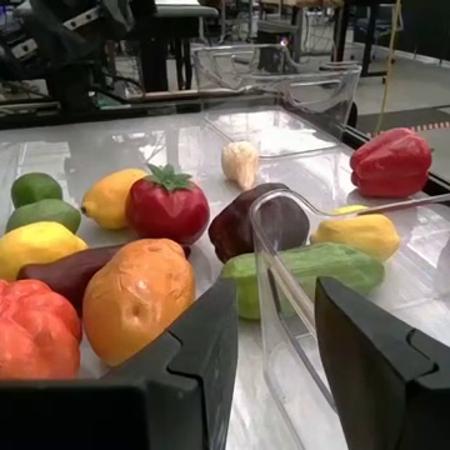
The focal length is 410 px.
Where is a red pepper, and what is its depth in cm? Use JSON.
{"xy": [391, 160], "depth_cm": 42.3}
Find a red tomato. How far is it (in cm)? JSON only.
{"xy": [166, 210], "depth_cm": 32.2}
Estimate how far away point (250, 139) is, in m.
0.591
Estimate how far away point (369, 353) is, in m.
0.070
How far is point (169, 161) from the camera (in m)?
0.521
